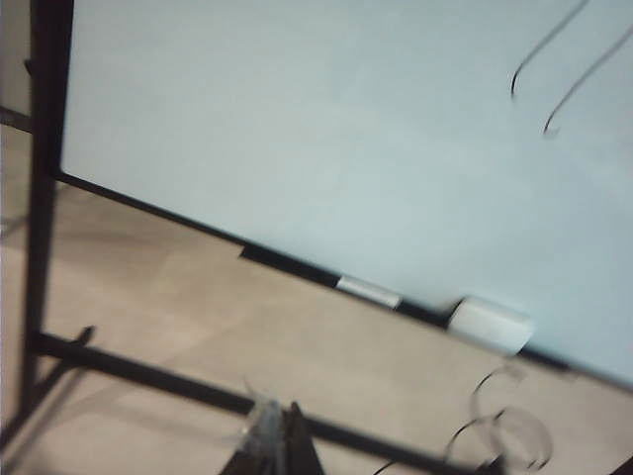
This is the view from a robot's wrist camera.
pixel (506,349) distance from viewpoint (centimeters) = 74.4
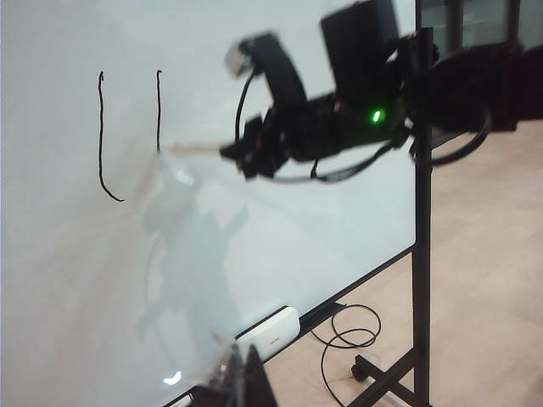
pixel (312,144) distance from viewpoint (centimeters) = 36.4
